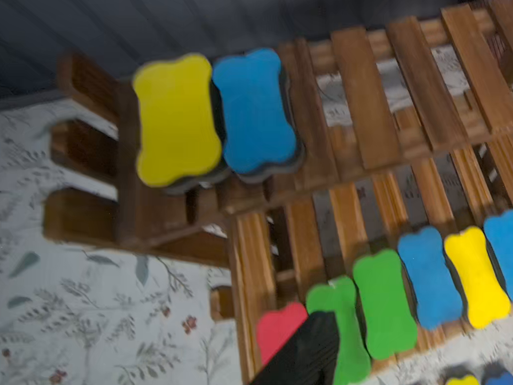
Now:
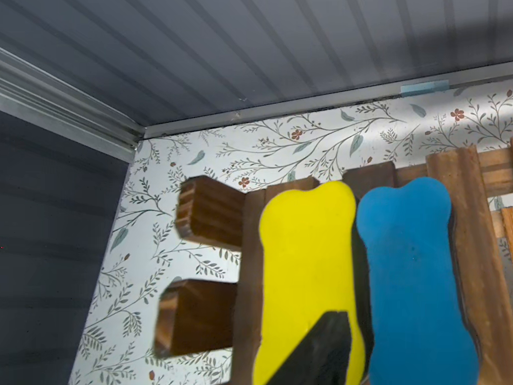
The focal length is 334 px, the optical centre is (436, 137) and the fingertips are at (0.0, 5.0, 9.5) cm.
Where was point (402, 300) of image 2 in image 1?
[247, 115]
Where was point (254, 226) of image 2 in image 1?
[129, 87]
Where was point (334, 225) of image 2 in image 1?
[195, 79]
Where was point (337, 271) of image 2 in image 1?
[199, 105]
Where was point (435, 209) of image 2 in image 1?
[268, 66]
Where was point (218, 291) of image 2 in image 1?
[101, 139]
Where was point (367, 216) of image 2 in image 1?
[220, 73]
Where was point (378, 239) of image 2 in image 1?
[228, 84]
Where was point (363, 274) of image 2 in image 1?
[218, 104]
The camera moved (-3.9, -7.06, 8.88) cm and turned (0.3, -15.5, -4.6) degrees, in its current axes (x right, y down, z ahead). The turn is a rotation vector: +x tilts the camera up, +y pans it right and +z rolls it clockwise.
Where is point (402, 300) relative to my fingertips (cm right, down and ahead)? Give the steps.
Same point in image 1: (247, 115)
Lens distortion: small
With the camera's turn undone = (247, 115) rotated by (-0.3, 15.5, 4.6) degrees = (355, 109)
Parallax in y = 109 − 300 = -191 px
Pixels from centre = 109 − 137 = -28 px
Depth = (focal length × move down − pixels from centre × move ahead) ÷ parallax = (334 × (-7.06) − (-28) × 8.88) ÷ (-191) = (-2358.04 − (-248.64)) ÷ (-191) = -2109.4 ÷ (-191) = 11.0 cm
Right of the camera ≈ -1.1 cm
Down from the camera ≈ 5.0 cm
From the fingertips = (right, down, depth) − fingertips = (-1.1, 5.0, 11.0) − (0.0, 5.0, 9.5) = (-1.1, 0.0, 1.5) cm
Is that point where the fingertips would close? maybe
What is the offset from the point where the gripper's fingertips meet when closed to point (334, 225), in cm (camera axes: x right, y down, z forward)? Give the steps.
Same point in image 1: (195, 79)
Lens distortion: small
With the camera's turn undone = (195, 79) rotated by (-0.3, 15.5, 4.6) degrees = (317, 75)
Parallax in y = 75 − 225 = -150 px
Pixels from centre = 75 − 137 = -62 px
Depth = (focal length × move down − pixels from centre × move ahead) ÷ parallax = (334 × (-7.06) − (-62) × 8.88) ÷ (-150) = (-2358.04 − (-550.56)) ÷ (-150) = -1807.48 ÷ (-150) = 12.0 cm
Right of the camera ≈ -3.7 cm
Down from the camera ≈ 3.0 cm
From the fingertips = (right, down, depth) − fingertips = (-3.7, 3.0, 12.0) − (0.0, 5.0, 9.5) = (-3.7, -2.0, 2.5) cm
Is that point where the fingertips would close? no
